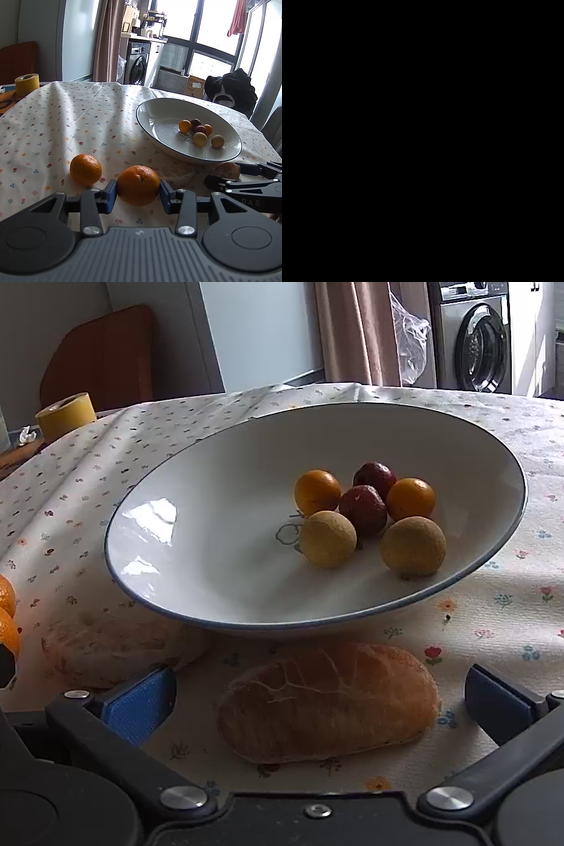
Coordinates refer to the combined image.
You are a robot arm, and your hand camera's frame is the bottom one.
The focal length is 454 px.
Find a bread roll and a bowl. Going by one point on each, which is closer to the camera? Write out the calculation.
Bread roll: at (327, 702), depth ≈ 14.0 cm
Bowl: at (183, 547), depth ≈ 23.2 cm
Comparison: 14.0 < 23.2
Closer to the camera: bread roll
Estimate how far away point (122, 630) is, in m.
0.19
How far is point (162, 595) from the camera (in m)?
0.18
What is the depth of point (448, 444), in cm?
24.5
